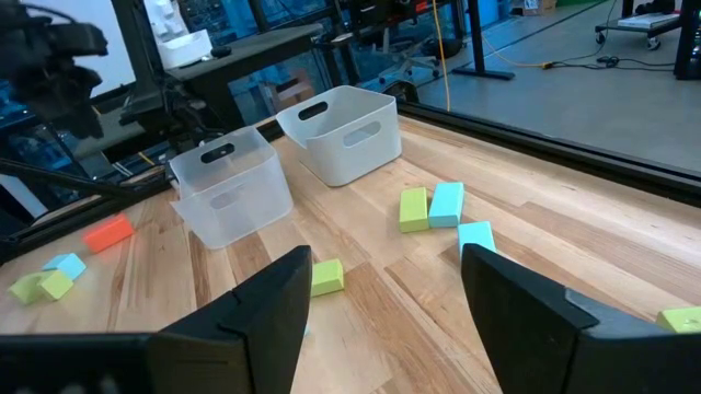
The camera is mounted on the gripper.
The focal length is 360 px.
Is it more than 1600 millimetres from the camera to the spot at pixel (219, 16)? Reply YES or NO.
YES

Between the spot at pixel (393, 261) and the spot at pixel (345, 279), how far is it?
Around 5.0 centimetres.

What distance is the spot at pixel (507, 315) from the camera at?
The camera is 8.0 centimetres from the spot at pixel (507, 315).

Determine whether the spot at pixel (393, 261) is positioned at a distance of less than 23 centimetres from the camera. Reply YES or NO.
NO

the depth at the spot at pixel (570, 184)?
Somewhere near 36.2 centimetres.

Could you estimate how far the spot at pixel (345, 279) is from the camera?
34.3 centimetres or so.

